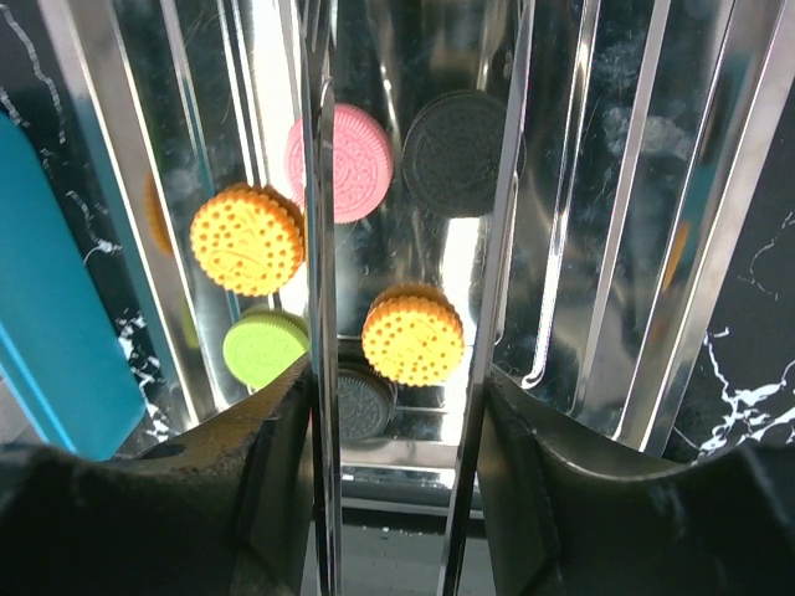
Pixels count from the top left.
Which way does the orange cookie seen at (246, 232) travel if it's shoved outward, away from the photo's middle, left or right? Left.
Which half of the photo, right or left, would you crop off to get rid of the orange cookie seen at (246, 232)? Left.
